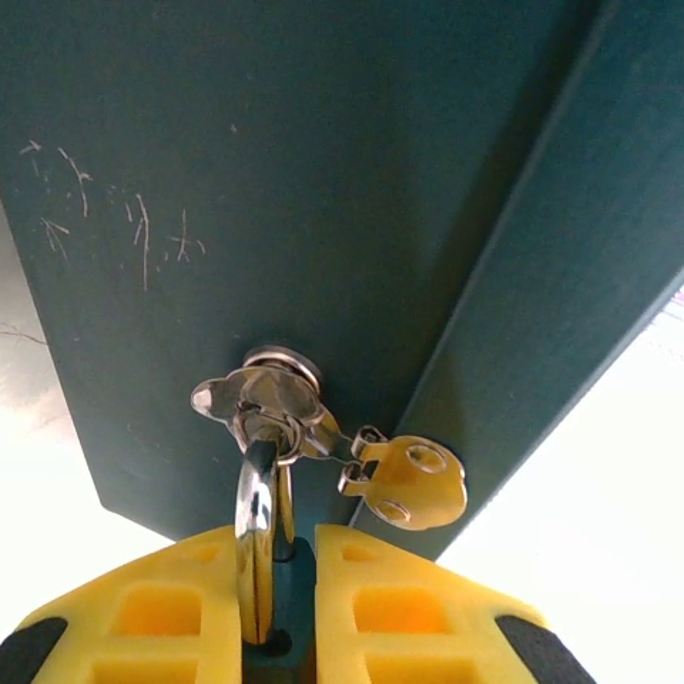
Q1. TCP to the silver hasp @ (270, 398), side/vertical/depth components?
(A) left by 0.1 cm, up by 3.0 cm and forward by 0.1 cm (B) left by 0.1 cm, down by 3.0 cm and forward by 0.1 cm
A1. (A) left by 0.1 cm, up by 3.0 cm and forward by 0.1 cm

